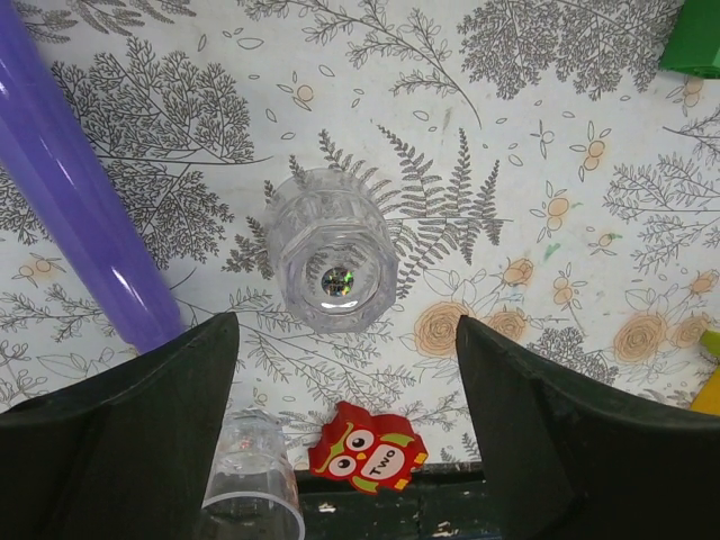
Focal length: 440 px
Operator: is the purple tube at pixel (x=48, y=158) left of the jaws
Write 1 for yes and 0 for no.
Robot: 1
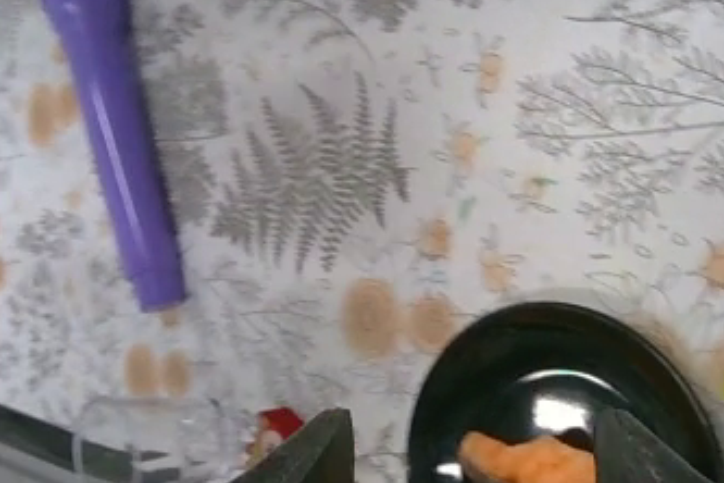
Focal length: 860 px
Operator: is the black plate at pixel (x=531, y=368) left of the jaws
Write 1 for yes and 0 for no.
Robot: 0
